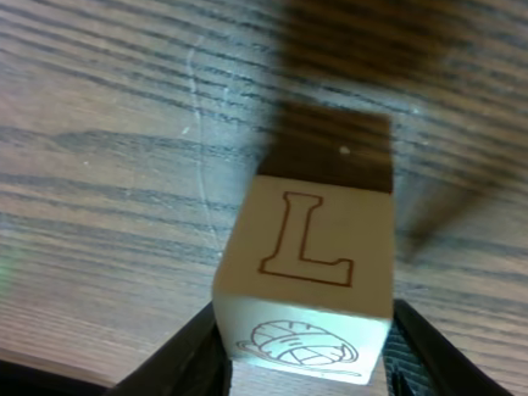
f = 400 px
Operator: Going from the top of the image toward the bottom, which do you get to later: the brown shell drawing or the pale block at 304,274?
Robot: The brown shell drawing
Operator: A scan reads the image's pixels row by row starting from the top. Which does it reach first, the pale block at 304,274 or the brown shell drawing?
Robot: The pale block
